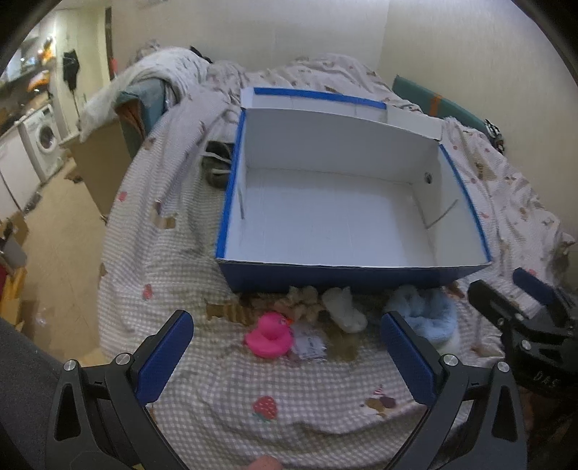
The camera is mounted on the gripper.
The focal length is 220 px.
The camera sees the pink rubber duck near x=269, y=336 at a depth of 20 cm.
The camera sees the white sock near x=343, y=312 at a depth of 23 cm.
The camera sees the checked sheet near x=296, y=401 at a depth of 17 cm.
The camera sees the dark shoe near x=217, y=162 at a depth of 40 cm.
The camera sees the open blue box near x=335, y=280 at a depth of 21 cm.
